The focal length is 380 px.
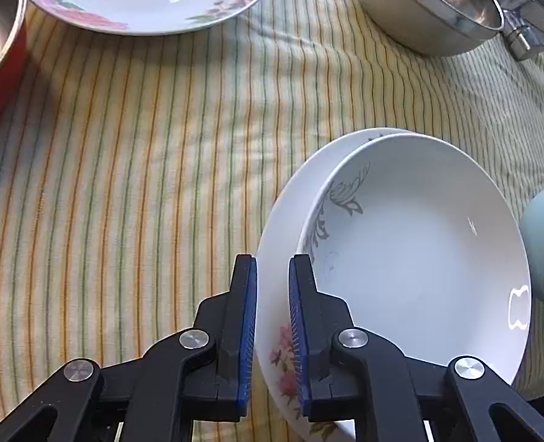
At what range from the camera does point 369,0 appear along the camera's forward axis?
25.1cm

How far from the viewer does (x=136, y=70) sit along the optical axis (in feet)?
0.63

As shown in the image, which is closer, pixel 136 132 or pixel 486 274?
pixel 136 132

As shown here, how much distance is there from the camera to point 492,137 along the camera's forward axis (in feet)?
0.98

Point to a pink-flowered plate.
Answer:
[279,342]

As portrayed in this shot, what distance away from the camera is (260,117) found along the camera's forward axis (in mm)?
217

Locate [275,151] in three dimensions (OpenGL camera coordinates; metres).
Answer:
(0.002, 0.041, -0.217)

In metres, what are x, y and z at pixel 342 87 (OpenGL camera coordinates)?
(0.049, 0.091, -0.245)

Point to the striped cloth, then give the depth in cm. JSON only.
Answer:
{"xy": [156, 159], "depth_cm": 19.0}

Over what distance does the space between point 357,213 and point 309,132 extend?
2.63 inches

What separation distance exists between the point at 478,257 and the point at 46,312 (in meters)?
0.25

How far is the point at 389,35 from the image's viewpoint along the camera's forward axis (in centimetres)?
27.1

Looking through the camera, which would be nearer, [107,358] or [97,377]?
[97,377]

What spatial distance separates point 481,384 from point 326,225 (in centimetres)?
12.4

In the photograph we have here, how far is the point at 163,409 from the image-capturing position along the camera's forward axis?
0.06 metres

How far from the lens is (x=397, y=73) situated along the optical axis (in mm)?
265

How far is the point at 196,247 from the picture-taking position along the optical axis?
0.618 feet

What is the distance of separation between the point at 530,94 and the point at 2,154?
525mm

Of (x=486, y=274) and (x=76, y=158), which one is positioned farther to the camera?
(x=486, y=274)
